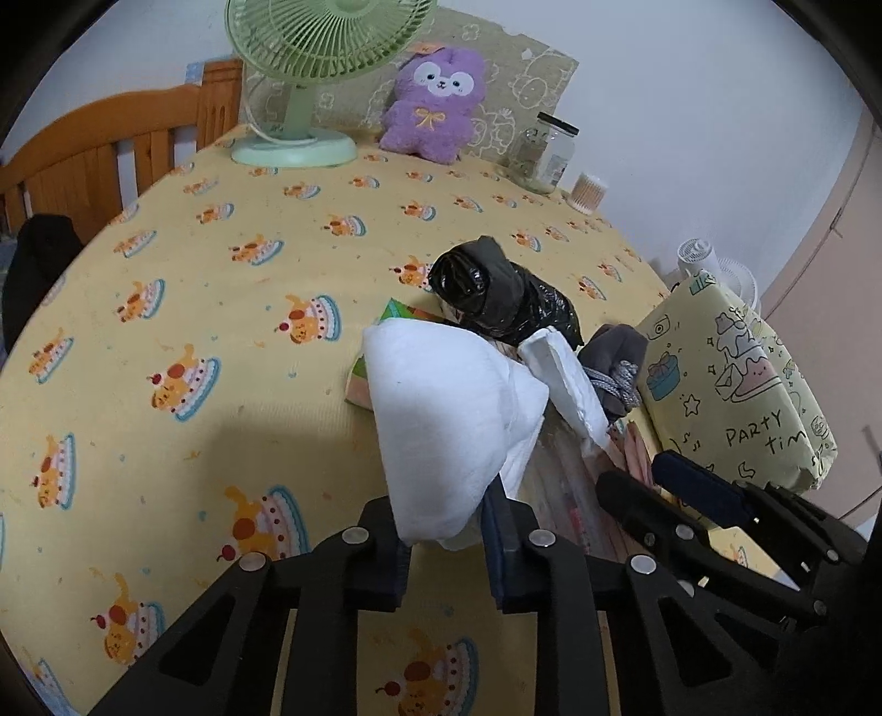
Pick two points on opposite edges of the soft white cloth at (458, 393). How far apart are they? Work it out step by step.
Physical size ≈ 5.4 cm
Edges: (447, 325), (478, 504)
Size in the image = √((478 − 447)² + (504 − 325)²) = 182 px
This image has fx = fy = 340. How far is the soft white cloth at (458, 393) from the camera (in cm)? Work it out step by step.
Distance = focal length × physical size ÷ size in the image = 340 × 5.4 ÷ 182 = 10.1 cm
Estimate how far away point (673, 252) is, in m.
0.728
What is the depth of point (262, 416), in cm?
13.1
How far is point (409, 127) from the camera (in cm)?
38.5
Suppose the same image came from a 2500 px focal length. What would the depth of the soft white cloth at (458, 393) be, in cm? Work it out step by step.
Distance = focal length × physical size ÷ size in the image = 2500 × 5.4 ÷ 182 = 74.2 cm
